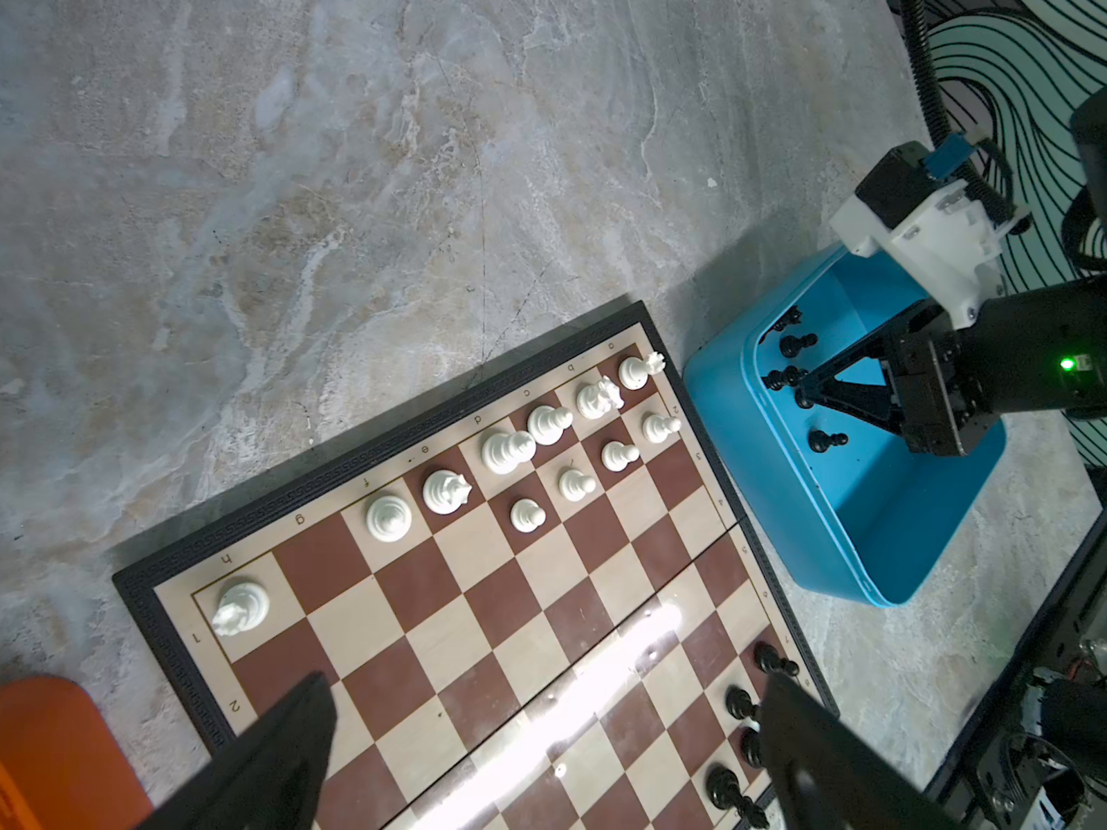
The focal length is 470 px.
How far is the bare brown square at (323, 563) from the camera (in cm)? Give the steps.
Physical span ≈ 3.1 cm
Edge pixels: (304, 529), (340, 593)
Span in the image = sqrt((340 - 304)^2 + (593 - 529)^2) = 73 px
Distance from the camera = focal length * physical span / span in the image = 470 * 3.1 / 73 = 20.0 cm
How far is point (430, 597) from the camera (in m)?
0.225
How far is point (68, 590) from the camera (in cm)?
19.0
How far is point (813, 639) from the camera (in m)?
0.328
